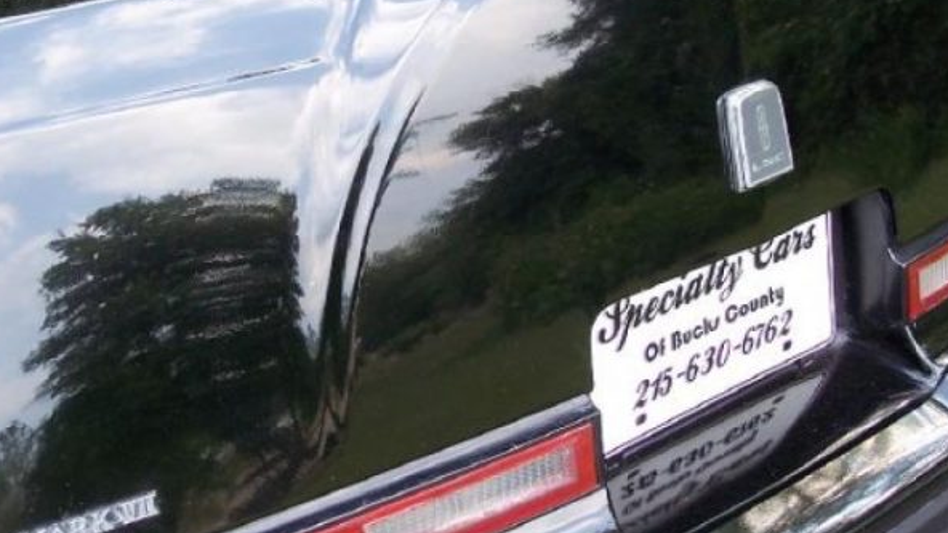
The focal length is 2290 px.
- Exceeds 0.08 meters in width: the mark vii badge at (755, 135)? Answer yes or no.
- No
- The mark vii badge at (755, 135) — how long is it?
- 0.09 meters
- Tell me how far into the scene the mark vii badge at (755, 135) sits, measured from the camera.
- 2.03 meters
